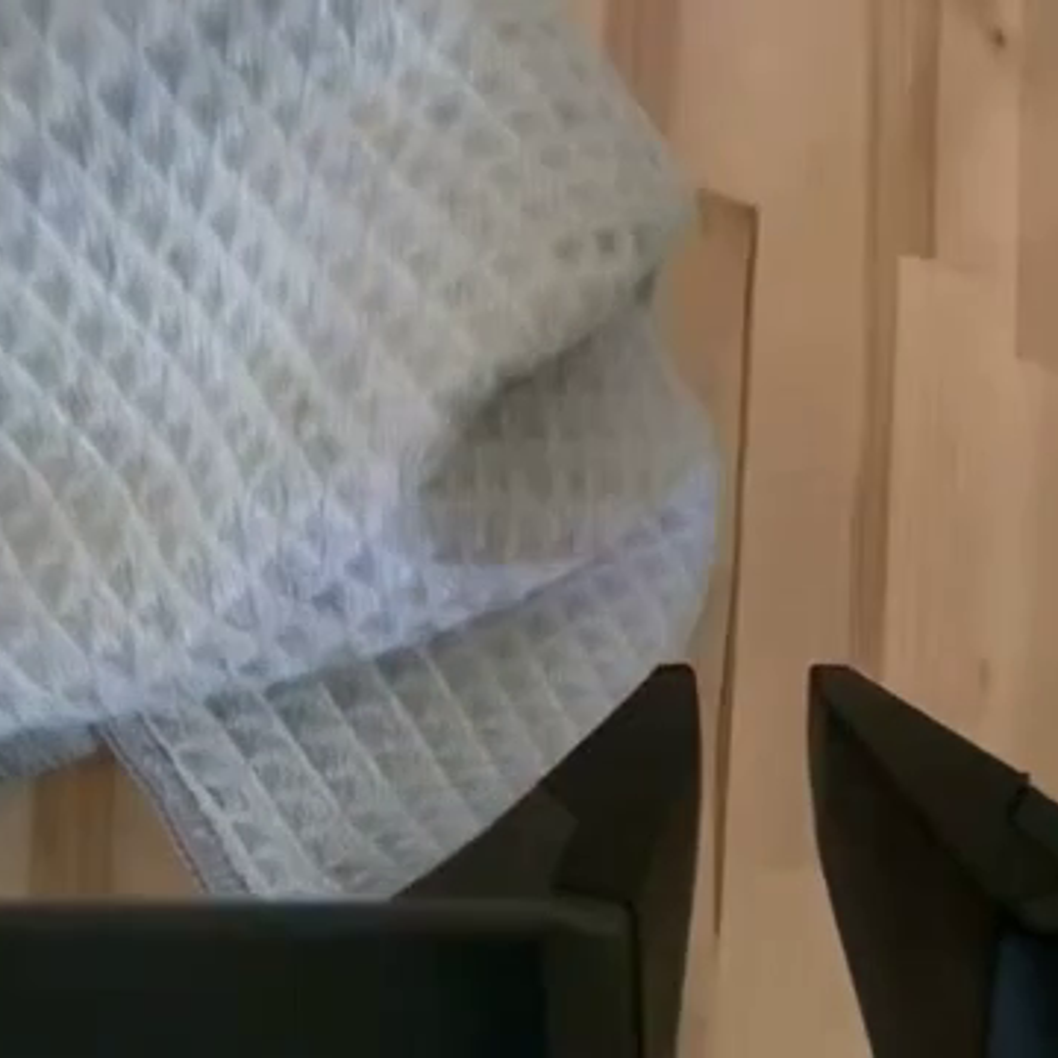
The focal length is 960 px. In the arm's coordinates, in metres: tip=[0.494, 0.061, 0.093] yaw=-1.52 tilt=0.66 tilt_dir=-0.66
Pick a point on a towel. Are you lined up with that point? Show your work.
Towel: pixel (163, 351)
Spot straight below the gripper: (575, 691)
Gap right in the picture ≈ -0.065 m
Gap up in the picture ≈ 0.043 m
Picture right, in the arm's axes = (cos(yaw), sin(yaw)) = (cos(-1.52), sin(-1.52)) = (0.051, -0.999)
Picture up, in the arm's axes = (-sin(yaw), cos(yaw)) = (0.999, 0.051)
Move = gap right × picture right + gap up × picture up = -0.065 × (0.051, -0.999) + 0.043 × (0.999, 0.051) = (0.040, 0.067) m
Goal = tip + move = (0.494, 0.061) + (0.040, 0.067) = (0.534, 0.128) m
Distance to move = √(0.040² + 0.067²) = 0.078 m
Lined up (within 0.02 m)? 0.078 ≥ 0.02, so no
